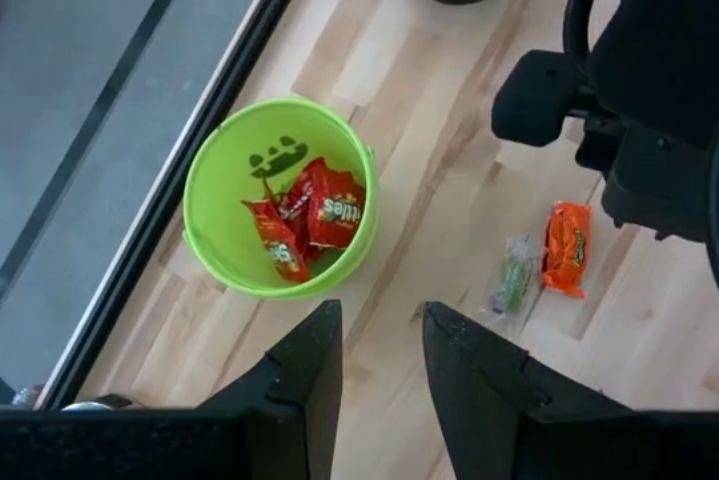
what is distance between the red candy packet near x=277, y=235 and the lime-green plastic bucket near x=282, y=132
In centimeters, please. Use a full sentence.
The estimated distance from the lime-green plastic bucket near x=282, y=132 to the red candy packet near x=277, y=235 is 8.9 centimeters.
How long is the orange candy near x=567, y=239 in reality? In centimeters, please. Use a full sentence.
The real-world length of the orange candy near x=567, y=239 comes to approximately 7.2 centimeters.
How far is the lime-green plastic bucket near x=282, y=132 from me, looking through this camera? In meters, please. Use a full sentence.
The lime-green plastic bucket near x=282, y=132 is at a depth of 0.363 meters.
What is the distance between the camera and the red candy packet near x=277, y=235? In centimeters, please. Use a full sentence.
Along the camera's viewing axis, the red candy packet near x=277, y=235 is 34.5 centimeters out.
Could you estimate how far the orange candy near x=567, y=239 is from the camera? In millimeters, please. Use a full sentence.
The orange candy near x=567, y=239 lies at roughly 350 millimeters from the camera.
